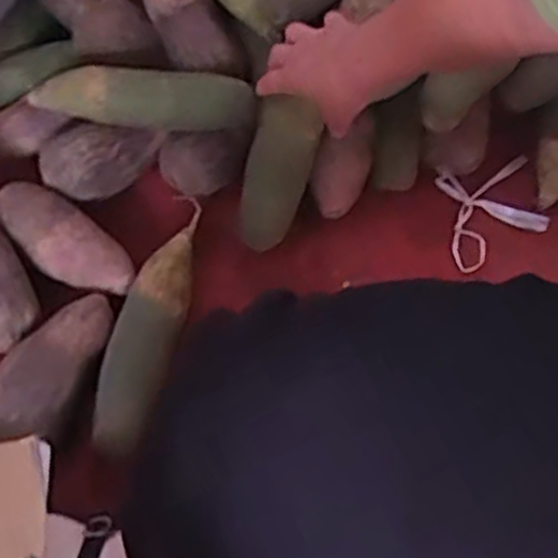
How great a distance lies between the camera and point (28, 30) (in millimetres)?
955

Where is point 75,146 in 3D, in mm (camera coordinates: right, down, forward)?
(-191, -127, 773)

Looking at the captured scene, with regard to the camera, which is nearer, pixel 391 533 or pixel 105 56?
pixel 391 533

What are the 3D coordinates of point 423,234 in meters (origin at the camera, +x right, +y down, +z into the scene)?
(0.152, -0.047, 0.815)

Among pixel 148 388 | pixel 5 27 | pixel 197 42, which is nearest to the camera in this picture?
pixel 148 388

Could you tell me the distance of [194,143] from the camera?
0.774m

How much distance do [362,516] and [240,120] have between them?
553 millimetres

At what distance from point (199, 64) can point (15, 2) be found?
0.987ft

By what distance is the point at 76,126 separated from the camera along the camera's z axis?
2.596 ft

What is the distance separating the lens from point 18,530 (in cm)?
32.4

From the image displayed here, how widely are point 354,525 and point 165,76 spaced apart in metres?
0.572

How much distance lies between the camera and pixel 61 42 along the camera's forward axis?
87.5 cm

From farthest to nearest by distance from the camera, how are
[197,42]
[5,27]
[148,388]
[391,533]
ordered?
[5,27], [197,42], [148,388], [391,533]

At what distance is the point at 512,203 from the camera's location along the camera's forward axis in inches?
32.26

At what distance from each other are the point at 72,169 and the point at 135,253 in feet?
0.431

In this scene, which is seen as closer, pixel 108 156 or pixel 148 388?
pixel 148 388

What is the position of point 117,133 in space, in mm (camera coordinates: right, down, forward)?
(-155, -142, 783)

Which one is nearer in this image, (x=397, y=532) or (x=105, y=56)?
(x=397, y=532)

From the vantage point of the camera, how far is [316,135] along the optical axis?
74.1 cm

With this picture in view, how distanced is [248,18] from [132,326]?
31.5 centimetres

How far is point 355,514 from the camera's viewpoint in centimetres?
26.5

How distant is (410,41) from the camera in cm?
49.2

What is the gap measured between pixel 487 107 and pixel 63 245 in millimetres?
440
